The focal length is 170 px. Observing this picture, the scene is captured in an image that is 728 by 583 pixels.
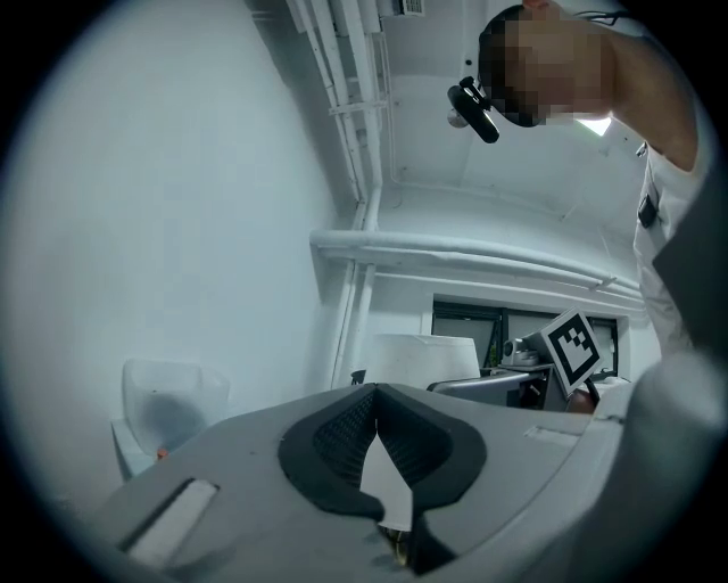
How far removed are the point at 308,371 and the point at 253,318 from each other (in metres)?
0.93

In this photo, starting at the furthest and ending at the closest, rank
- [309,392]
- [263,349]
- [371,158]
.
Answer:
1. [309,392]
2. [371,158]
3. [263,349]

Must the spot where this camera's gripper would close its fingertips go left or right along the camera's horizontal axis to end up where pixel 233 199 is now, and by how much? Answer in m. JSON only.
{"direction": "left", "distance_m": 0.656}

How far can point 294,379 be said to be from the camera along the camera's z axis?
137.5cm

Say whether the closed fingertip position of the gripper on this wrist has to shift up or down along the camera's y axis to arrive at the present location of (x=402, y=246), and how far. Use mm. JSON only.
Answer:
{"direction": "up", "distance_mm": 410}

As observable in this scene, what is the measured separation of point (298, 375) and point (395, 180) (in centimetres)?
239.8

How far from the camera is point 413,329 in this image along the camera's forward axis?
5.186 ft

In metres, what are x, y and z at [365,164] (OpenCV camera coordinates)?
(-0.011, -1.294, 1.500)

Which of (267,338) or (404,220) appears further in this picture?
(404,220)

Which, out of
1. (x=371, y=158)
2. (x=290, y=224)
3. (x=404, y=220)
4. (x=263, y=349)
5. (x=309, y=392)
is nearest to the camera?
(x=263, y=349)

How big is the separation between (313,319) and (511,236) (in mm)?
2359

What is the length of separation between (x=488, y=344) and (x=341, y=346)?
1.76 meters

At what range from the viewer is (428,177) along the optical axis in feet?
6.28

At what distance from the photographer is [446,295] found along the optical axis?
1661mm

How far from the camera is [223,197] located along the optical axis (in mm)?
595

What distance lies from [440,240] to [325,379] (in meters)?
1.45

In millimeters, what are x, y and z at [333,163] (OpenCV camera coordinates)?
(-358, -1405, 1592)

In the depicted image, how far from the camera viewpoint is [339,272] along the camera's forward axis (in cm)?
191.5

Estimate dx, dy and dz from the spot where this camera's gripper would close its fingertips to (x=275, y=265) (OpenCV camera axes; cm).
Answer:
(-61.4, -23.1, 95.0)

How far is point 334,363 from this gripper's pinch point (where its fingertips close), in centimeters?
141.0

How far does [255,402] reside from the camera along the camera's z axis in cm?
90.3

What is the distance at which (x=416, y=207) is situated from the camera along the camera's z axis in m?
1.81

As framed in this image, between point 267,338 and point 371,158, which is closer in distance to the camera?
point 267,338

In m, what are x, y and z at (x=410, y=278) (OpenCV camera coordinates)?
(0.450, -0.147, 1.750)

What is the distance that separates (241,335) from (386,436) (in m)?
1.04

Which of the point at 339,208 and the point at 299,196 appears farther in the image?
the point at 339,208

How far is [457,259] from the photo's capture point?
4.474 ft
